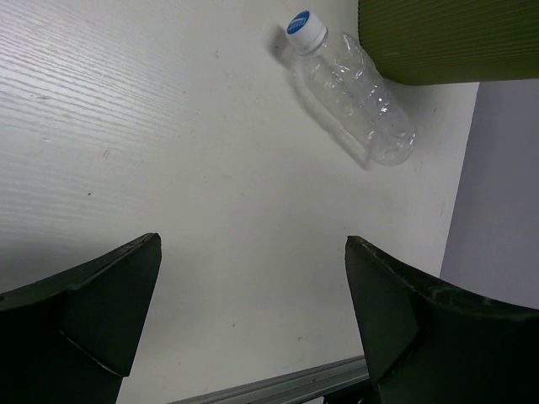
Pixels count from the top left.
To grasp the bottle near (x=339, y=73), the jaws have to slide right.
The bottle near (x=339, y=73) appears at a camera distance of 12.6 inches.
